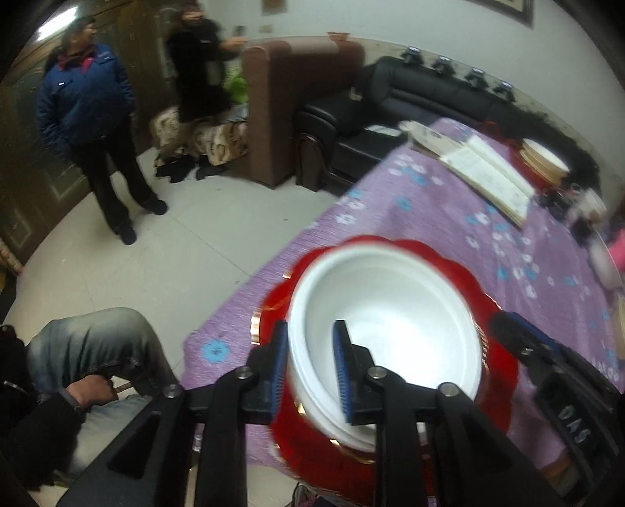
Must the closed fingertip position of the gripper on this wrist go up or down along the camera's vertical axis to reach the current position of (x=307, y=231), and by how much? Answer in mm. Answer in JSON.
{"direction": "up", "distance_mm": 69}

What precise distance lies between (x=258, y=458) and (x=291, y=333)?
0.117 metres

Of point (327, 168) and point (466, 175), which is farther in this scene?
point (327, 168)

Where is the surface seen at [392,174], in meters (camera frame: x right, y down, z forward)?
(0.121, -0.129, 0.318)

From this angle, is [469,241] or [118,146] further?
[118,146]

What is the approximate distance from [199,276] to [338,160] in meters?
0.929

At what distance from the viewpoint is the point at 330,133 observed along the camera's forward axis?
1.112 metres

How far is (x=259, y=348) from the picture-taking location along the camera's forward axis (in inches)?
3.74

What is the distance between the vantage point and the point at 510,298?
0.207 meters

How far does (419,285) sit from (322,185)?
1.371 metres

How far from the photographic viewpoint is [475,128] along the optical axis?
98.2cm

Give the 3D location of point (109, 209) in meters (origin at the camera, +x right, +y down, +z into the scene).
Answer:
(-1.235, -0.335, 1.073)

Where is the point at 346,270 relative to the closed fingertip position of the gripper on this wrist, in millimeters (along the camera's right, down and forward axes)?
(21, -31, 3)

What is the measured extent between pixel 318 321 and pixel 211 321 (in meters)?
0.113

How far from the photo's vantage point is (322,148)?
1209 millimetres

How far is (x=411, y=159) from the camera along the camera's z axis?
1.138 feet

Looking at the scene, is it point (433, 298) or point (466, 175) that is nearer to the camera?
point (433, 298)

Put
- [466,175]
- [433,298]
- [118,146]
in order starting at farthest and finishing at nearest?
[118,146] → [466,175] → [433,298]

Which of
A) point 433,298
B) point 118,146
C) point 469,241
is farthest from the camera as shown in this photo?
point 118,146

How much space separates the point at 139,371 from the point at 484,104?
1.892 meters

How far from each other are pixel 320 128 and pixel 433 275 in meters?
1.218

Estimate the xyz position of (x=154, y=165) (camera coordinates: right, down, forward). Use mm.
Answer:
(-1353, -862, 1661)

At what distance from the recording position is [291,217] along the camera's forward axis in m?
1.340

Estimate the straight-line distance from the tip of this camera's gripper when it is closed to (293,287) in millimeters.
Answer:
32

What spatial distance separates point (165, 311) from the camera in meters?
0.996

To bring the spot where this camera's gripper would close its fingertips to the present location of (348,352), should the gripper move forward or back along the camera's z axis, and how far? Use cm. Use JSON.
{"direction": "back", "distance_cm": 4.0}

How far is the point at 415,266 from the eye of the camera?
14.3 cm
